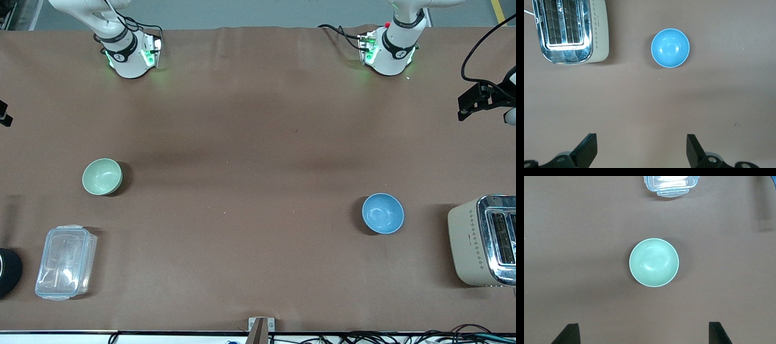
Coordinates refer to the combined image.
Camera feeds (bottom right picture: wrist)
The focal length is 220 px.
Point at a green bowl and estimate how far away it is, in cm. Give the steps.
Location: (654, 262)
Edges: (629, 262), (679, 262)
Span in the image = 679 − 629 = 50 px
Real span ≈ 14.1 cm
Depth = focal length × real span ÷ span in the image = 220 × 14.1 ÷ 50 = 62.0 cm
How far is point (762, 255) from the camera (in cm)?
63.8
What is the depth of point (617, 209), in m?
0.622
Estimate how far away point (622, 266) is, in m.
0.642
